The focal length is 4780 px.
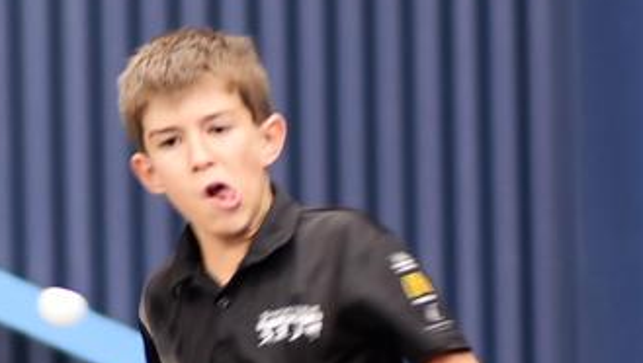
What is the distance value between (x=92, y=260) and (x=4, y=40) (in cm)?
54

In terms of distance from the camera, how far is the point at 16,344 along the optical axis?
35.1 ft

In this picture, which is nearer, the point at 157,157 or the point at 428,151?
the point at 157,157

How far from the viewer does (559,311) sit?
11130 millimetres

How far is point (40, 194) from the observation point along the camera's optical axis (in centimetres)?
1067

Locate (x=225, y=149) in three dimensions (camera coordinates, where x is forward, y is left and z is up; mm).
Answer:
(6853, 137, 46)

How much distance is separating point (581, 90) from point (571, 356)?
626 millimetres

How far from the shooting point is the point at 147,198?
10775 millimetres

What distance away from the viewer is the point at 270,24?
10850 millimetres

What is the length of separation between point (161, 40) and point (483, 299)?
12.8 feet

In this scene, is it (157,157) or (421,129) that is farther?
(421,129)

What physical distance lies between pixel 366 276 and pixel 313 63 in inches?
163

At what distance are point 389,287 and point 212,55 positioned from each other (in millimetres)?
504

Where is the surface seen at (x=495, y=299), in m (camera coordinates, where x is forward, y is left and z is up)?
(11.14, -0.41, -0.28)

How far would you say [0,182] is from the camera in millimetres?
10644

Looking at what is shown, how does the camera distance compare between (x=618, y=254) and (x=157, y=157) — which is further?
(x=618, y=254)

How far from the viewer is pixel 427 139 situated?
11030 mm

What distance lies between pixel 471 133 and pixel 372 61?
29 cm

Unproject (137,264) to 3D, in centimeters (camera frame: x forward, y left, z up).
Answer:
(1080, 41, -19)

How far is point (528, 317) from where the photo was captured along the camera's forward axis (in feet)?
36.7

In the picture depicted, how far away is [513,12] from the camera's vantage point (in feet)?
36.2
